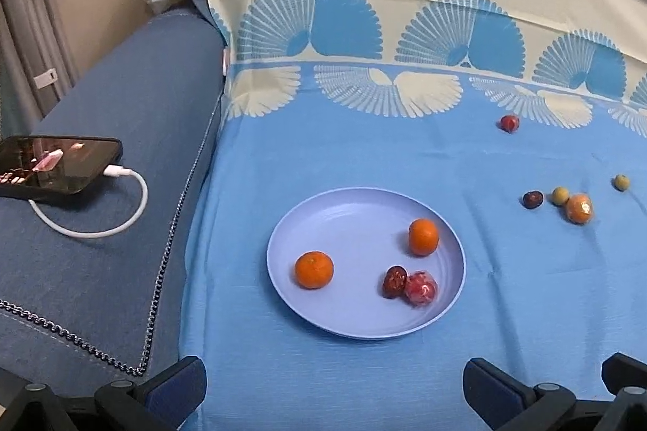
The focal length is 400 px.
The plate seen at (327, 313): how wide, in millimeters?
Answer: Approx. 197 millimeters.
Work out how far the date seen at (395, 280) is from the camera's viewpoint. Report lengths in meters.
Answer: Approx. 0.372 meters.
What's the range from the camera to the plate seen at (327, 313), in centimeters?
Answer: Approx. 36.7 centimeters.
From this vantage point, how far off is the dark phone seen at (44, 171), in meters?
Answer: Approx. 0.250 meters.
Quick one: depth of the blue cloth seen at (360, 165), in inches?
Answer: Approx. 20.7 inches.
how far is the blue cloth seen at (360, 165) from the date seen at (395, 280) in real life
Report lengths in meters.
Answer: Approx. 0.215 meters.
